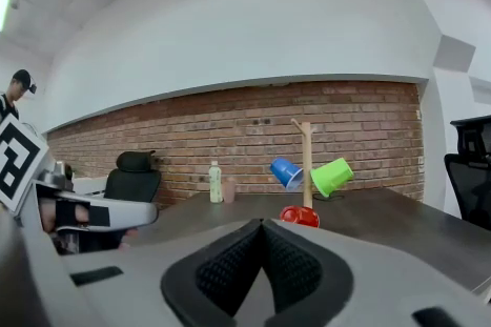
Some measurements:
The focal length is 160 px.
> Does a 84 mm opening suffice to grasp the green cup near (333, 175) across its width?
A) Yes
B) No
A
